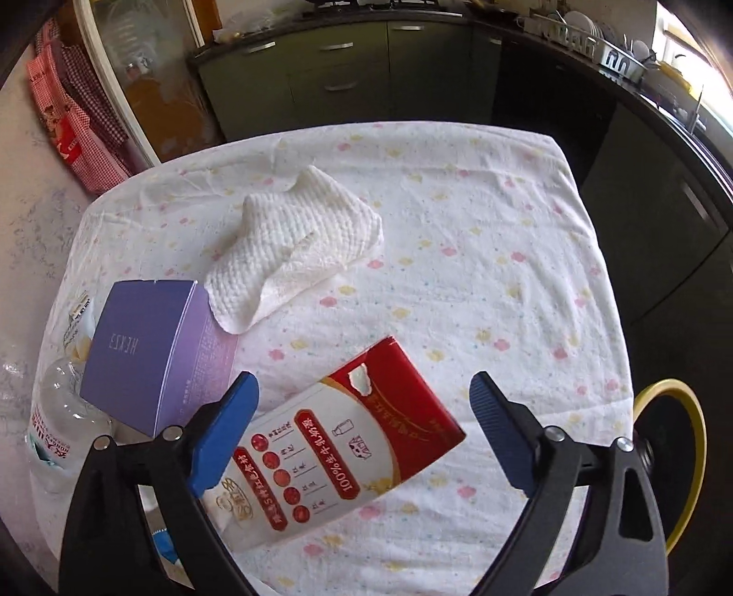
How far from the camera would you say the surface at column 507, row 515 is?
[1] 10 cm
[2] 6 cm
1
Range to the white cloth at column 293, row 248?
[1] 45 cm
[2] 25 cm
[3] 14 cm
3
How far away from the viewer does the red-white milk powder pack at column 339, row 454 sit?
[1] 9 cm
[2] 15 cm
1
Let me know the depth of the surface at column 379, row 466.
[1] 9 cm
[2] 13 cm
1
The surface at column 282, row 456 or the surface at column 130, row 211: which one is farther away from the camera?
[1] the surface at column 282, row 456
[2] the surface at column 130, row 211
2
Give the depth of the surface at column 168, row 374 relative to the camera.
[1] 10 cm
[2] 21 cm
1
What's the spatial distance between the red-white milk powder pack at column 339, row 454 and the white cloth at column 293, row 248?
[1] 16 cm
[2] 10 cm
2
When you look at this picture and think about how far things are from the camera, which would you say is nearer, the surface at column 582, row 216 or the surface at column 347, row 505?
[1] the surface at column 582, row 216
[2] the surface at column 347, row 505
2
